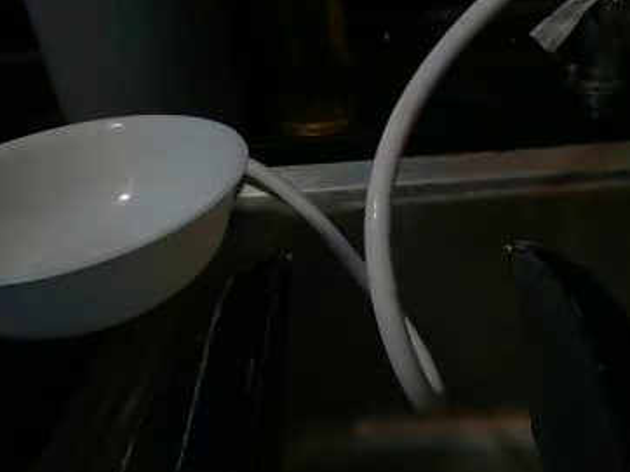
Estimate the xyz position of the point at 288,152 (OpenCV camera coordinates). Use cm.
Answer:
(-1.8, -5.5, 46.1)

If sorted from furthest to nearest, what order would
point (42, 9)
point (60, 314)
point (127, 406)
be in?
point (42, 9) > point (127, 406) > point (60, 314)

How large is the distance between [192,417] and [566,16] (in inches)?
15.84

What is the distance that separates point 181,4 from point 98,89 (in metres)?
0.072

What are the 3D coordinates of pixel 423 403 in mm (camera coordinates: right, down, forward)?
(46, 69, 302)

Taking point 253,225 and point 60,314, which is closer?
point 60,314

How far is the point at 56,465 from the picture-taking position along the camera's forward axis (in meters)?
0.263

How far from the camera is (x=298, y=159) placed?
0.458m

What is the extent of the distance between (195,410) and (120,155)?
1.019 feet

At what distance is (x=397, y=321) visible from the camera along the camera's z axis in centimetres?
28.5

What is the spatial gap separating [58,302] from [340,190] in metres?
0.221

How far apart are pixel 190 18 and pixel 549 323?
354mm

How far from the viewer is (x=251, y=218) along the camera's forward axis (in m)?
0.443

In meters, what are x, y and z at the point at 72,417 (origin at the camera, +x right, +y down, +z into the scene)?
(-0.091, 0.067, 0.277)

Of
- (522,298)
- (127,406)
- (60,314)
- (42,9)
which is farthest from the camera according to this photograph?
(42,9)

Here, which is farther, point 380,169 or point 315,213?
point 315,213

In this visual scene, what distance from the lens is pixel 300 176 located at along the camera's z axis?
45.2 centimetres

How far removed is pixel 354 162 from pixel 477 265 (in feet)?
0.336

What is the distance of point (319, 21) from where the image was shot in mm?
433

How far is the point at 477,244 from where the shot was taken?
1.448 ft

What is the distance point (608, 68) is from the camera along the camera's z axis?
43.9cm

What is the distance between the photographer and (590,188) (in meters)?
0.420

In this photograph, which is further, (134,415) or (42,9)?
(42,9)
